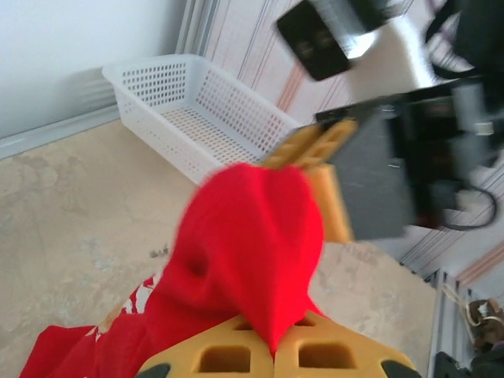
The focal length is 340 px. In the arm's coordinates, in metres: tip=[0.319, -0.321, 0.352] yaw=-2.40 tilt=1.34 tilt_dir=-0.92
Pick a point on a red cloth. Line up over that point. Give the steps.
Red cloth: pixel (248, 249)
Spot straight below the gripper: (272, 321)
Error right in the picture ≈ -0.013 m
Error up in the picture ≈ 0.009 m
Picture right, in the arm's axes = (cos(yaw), sin(yaw)) = (cos(-2.40), sin(-2.40)) = (-0.737, -0.675)
Picture up, in the arm's axes = (-sin(yaw), cos(yaw)) = (0.675, -0.737)
Move = error right * picture right + error up * picture up = -0.013 * (-0.737, -0.675) + 0.009 * (0.675, -0.737) = (0.016, 0.002) m
Goal = tip + move = (0.319, -0.321) + (0.016, 0.002) = (0.335, -0.319) m
Distance to move = sqrt(0.016^2 + 0.002^2) = 0.016 m
Lined up before the move (within 0.02 m)? 0.016 < 0.02, so yes
